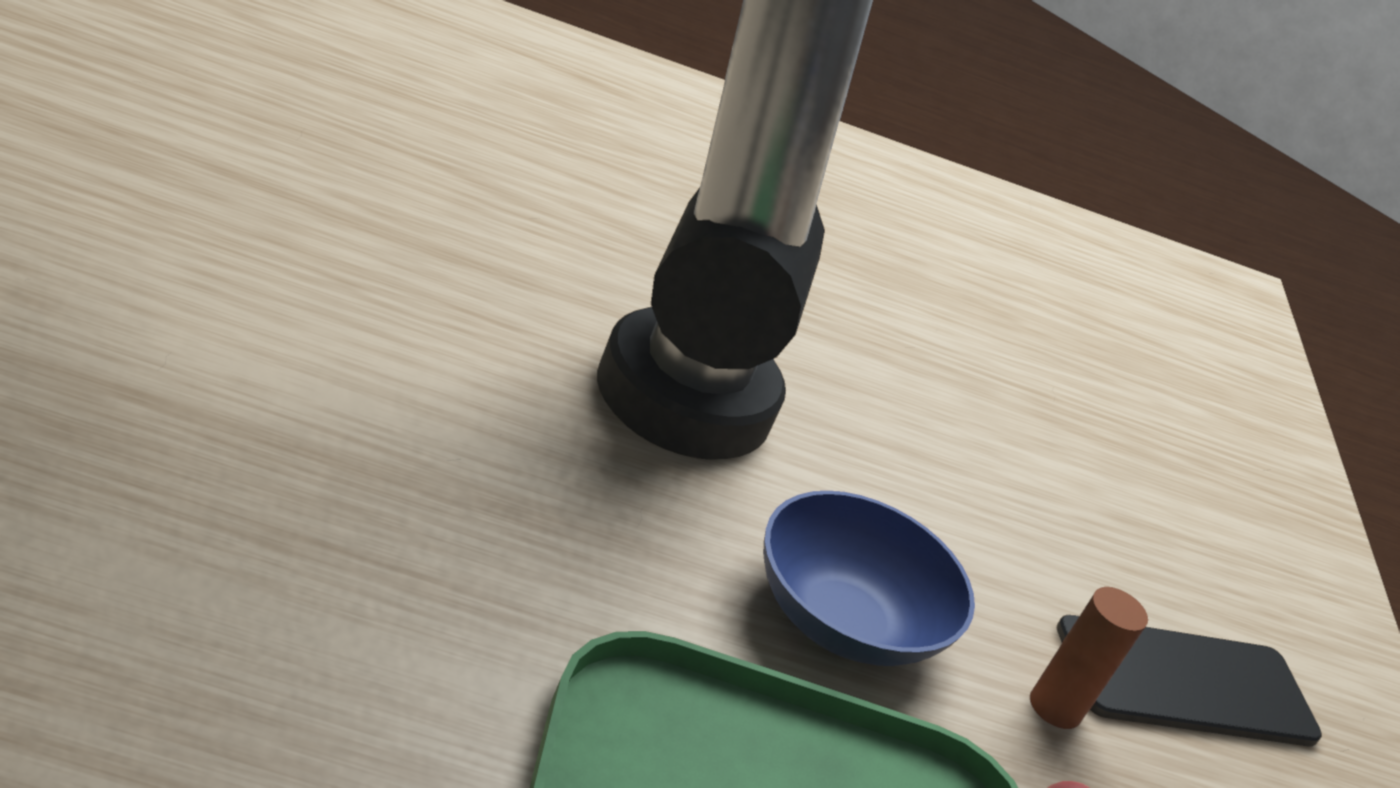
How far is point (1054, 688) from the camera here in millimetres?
1005

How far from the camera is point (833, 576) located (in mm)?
1045

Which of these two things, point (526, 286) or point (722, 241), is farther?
point (526, 286)

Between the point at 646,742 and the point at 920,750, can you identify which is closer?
the point at 646,742

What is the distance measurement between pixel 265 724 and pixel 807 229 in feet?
1.387

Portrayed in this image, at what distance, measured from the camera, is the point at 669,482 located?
1.069 meters

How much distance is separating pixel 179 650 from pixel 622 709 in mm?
217

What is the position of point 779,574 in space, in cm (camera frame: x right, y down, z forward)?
(4.3, 9.7, 97.4)

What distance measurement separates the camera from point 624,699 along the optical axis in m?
0.914

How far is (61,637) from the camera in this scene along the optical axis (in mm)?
830

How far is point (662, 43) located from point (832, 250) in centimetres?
209.5

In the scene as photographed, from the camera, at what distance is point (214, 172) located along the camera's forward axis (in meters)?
1.162

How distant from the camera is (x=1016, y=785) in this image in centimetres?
93.9

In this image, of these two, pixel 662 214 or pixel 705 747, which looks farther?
pixel 662 214

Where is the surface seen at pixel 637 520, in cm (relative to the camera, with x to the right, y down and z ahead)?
(-3.6, 7.2, 103.2)

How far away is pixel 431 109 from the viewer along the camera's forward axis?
1.317 m

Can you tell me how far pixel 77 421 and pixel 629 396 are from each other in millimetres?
316
